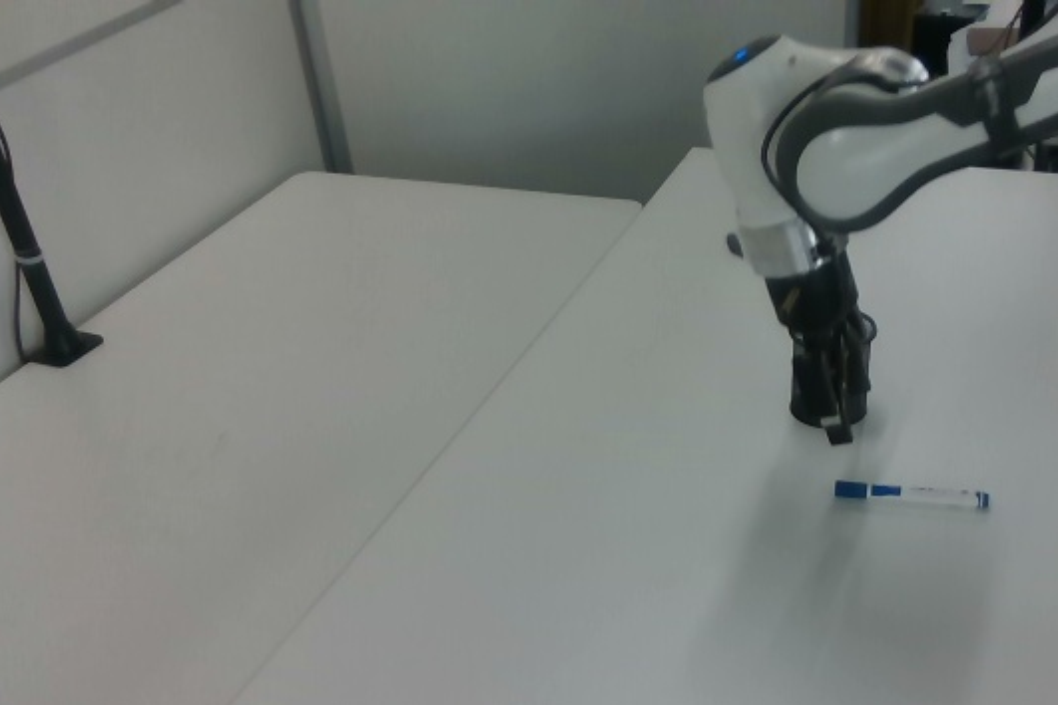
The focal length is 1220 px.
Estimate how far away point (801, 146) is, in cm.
88.7
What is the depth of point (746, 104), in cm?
96.7
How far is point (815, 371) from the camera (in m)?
1.051
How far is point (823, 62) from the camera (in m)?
0.958
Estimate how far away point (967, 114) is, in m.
0.846
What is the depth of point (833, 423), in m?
1.090
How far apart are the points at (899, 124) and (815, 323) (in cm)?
23.3
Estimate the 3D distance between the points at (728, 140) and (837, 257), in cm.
14.8
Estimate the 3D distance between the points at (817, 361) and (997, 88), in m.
0.284
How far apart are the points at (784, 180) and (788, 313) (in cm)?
17.3
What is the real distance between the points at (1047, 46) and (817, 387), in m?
0.339
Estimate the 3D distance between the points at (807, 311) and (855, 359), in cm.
12.4
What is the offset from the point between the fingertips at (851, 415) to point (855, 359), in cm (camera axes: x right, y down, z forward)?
0.7, -5.4, 1.4
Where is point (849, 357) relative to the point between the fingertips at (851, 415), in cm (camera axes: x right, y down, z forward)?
0.1, -5.6, 1.6
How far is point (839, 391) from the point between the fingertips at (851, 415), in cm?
6.9
